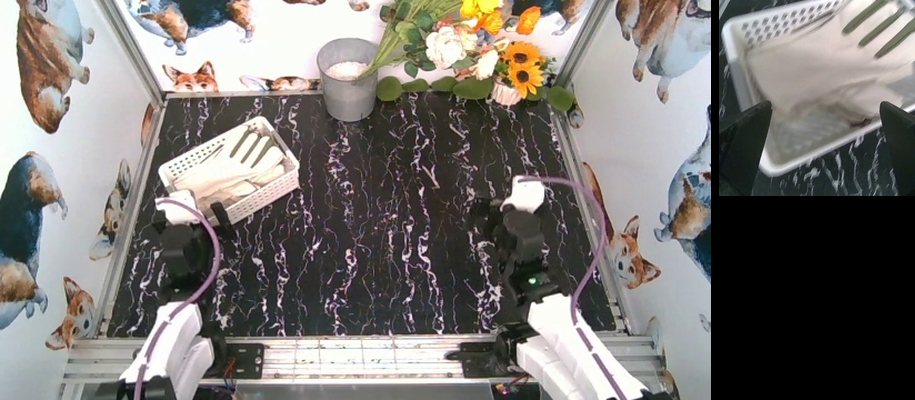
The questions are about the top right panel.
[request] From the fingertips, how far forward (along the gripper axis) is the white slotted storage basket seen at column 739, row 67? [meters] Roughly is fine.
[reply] 0.09 m.
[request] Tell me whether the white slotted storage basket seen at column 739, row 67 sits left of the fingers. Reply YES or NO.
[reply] YES
